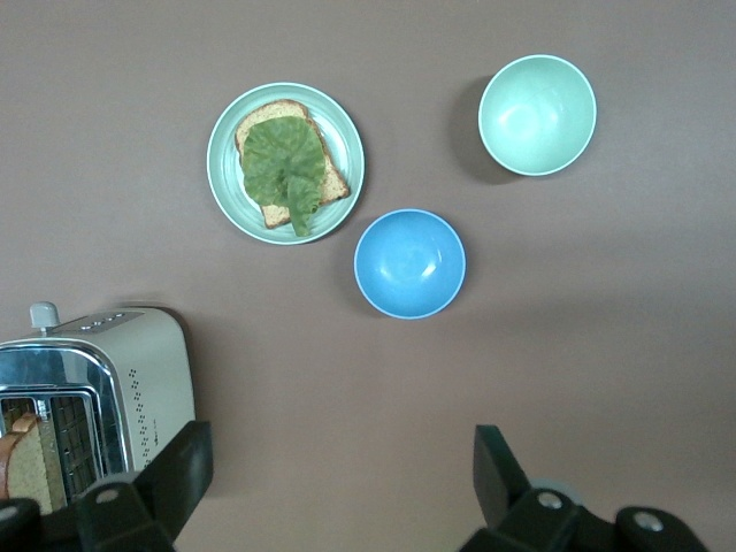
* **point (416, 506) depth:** 648 mm
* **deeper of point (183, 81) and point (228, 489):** Point (228, 489)
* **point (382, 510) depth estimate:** 651 mm
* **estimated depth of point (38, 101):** 580 mm
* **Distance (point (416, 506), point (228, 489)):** 280 mm
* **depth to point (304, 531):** 662 mm
